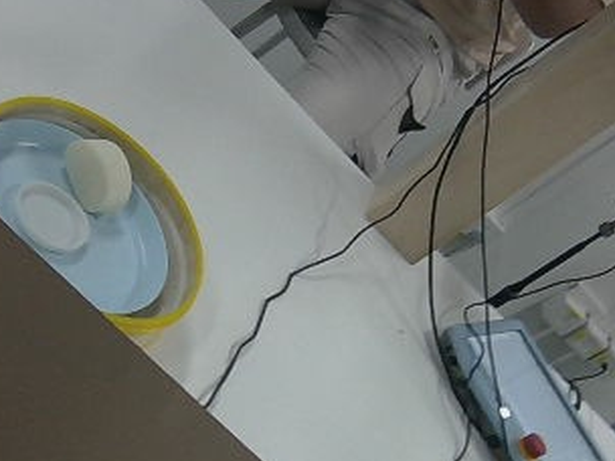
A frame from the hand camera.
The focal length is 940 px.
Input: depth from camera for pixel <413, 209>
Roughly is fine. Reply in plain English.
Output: 121 cm.
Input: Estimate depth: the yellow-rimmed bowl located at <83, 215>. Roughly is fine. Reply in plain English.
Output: 77 cm or so.
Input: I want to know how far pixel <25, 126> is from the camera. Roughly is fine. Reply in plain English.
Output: Looks like 77 cm.
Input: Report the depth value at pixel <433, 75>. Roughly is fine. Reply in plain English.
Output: Around 148 cm.
